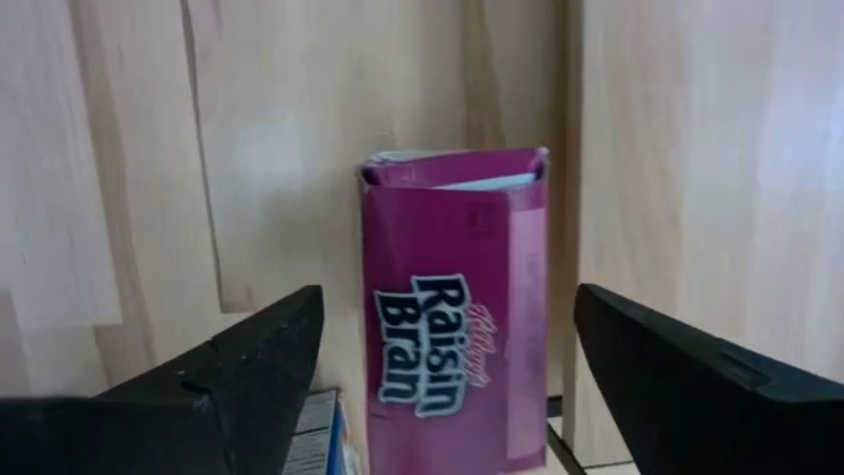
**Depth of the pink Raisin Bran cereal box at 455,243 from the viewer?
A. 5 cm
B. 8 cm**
B

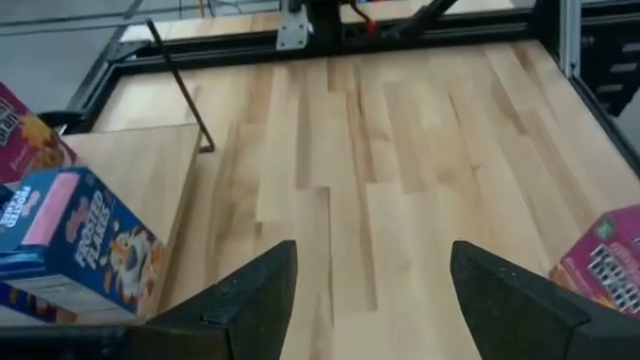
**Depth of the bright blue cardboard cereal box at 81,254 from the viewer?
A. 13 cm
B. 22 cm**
B

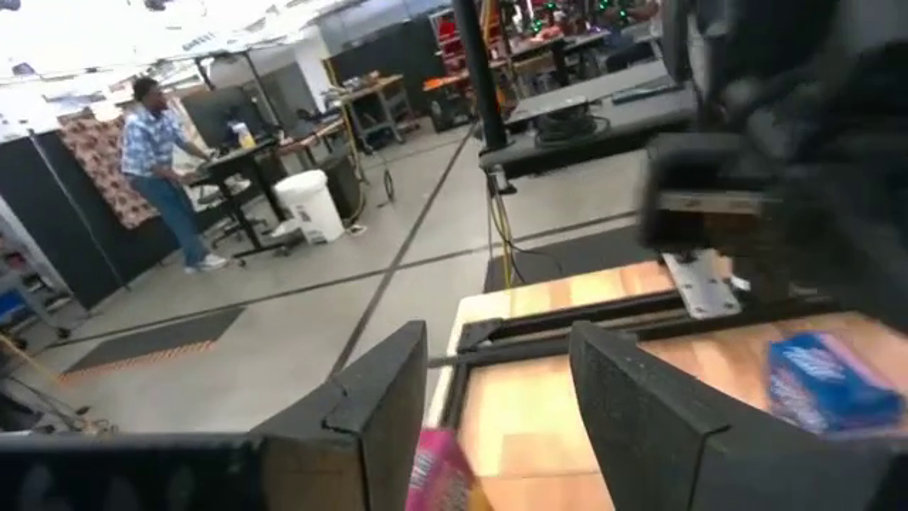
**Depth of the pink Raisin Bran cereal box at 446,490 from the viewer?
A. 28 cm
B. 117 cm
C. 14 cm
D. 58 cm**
A

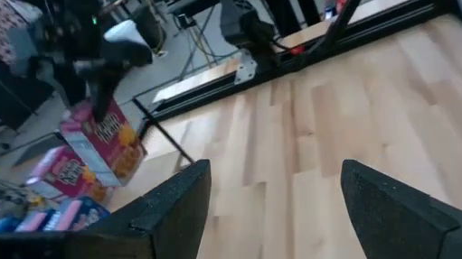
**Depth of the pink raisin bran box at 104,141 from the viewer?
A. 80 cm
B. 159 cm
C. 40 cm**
C

